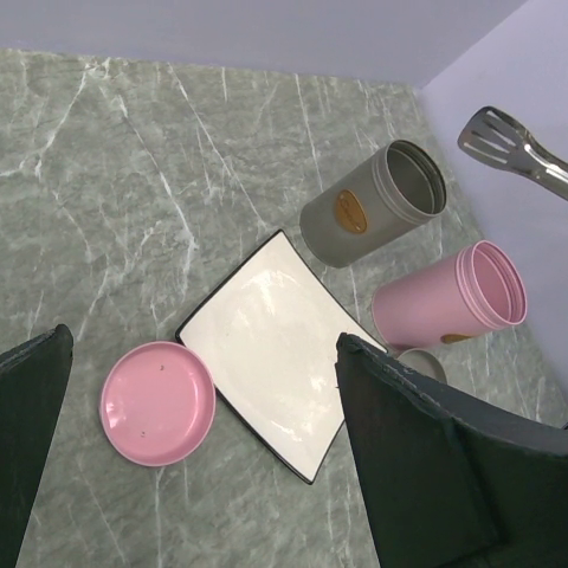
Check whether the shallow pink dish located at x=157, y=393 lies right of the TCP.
no
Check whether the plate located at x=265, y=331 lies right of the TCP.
yes
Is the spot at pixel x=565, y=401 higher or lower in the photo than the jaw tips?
lower
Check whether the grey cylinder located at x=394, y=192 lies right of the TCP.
yes
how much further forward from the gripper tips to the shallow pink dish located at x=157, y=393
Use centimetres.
12.3 cm
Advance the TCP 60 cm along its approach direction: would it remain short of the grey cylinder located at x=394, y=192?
no
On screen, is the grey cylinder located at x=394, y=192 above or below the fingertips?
above
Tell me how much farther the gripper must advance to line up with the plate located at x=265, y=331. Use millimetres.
220 mm
